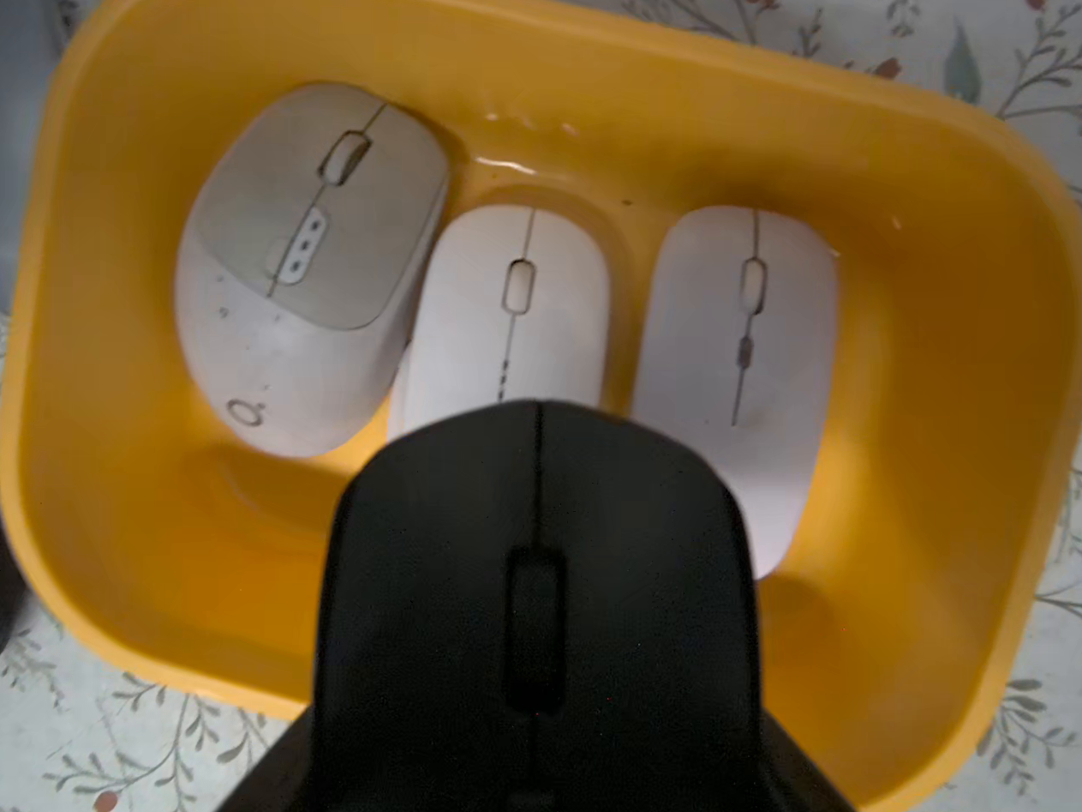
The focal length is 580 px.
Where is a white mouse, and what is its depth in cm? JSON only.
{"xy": [746, 280], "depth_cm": 17.2}
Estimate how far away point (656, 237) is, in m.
0.194
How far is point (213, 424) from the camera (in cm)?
19.2
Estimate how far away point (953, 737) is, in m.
0.139
